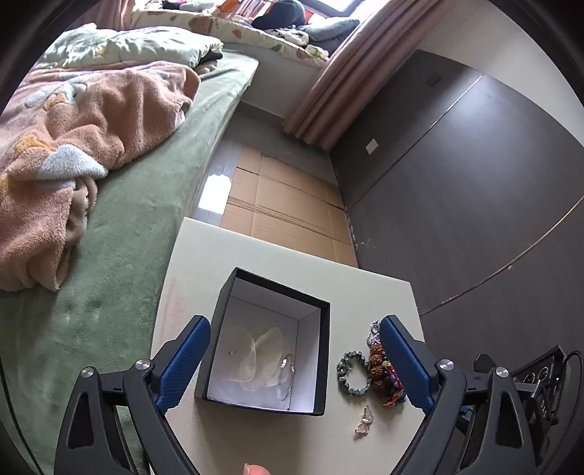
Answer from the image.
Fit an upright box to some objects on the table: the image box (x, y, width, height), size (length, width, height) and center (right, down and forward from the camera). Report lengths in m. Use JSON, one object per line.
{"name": "black open box", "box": [195, 268, 135, 147], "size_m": [0.115, 0.109, 0.056], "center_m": [-0.025, 0.102, 0.185]}

